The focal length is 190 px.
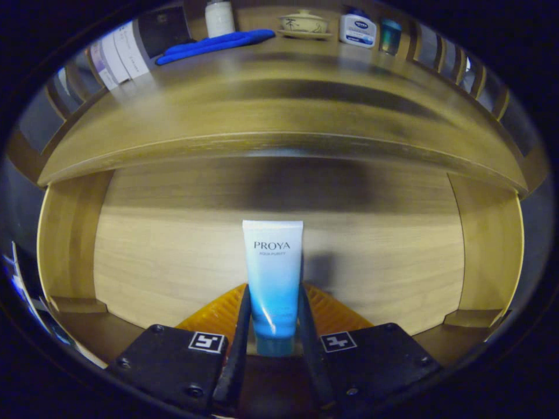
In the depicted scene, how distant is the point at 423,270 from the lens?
14.2 centimetres

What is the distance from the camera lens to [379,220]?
16.3cm

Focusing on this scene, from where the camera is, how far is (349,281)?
5.69 inches

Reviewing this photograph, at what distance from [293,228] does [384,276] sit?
4.37 inches

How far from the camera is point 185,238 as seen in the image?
162 mm

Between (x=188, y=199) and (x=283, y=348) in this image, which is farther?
(x=188, y=199)

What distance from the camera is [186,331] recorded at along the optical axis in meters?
0.06

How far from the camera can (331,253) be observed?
155mm

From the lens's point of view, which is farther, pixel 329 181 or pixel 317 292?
pixel 329 181

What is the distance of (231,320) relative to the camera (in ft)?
0.27

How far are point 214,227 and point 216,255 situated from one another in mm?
30

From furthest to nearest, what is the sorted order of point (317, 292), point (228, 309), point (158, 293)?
point (158, 293) > point (317, 292) > point (228, 309)

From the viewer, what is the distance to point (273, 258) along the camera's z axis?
0.373 ft

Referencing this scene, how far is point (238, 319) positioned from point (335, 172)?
16.8 centimetres

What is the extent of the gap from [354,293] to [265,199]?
129 millimetres

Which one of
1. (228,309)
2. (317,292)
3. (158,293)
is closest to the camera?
(228,309)

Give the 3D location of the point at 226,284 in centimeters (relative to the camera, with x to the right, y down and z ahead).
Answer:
(-4.6, 7.5, 14.8)

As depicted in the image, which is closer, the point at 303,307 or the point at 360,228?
the point at 303,307

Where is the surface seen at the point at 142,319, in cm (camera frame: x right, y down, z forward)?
(-15.1, 13.9, 12.6)

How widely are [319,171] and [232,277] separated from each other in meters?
0.14

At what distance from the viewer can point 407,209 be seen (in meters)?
0.17

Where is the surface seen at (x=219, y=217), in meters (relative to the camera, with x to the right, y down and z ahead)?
(-0.056, 0.008, 0.169)

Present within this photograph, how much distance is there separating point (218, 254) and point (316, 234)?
0.09 m
